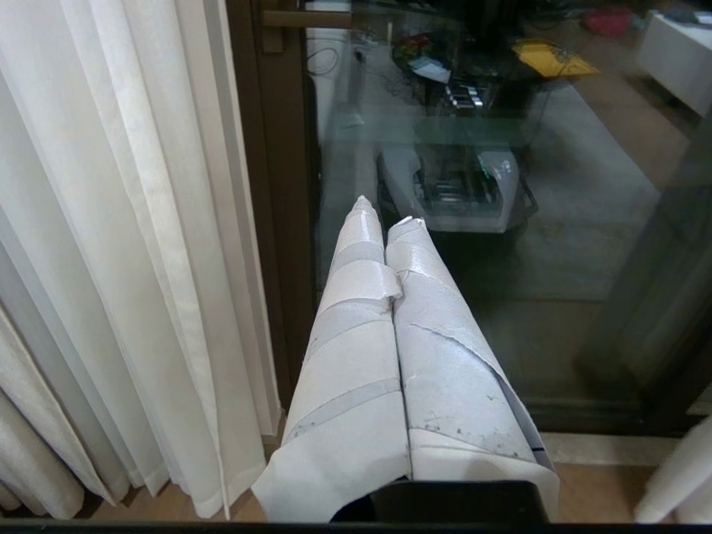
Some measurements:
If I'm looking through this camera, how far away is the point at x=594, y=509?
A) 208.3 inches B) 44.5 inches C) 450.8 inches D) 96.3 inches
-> B) 44.5 inches
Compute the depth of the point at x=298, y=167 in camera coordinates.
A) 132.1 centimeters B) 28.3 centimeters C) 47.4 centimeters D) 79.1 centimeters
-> D) 79.1 centimeters
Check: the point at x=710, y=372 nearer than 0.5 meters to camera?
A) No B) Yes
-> A) No
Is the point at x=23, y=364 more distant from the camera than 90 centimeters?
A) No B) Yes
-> A) No
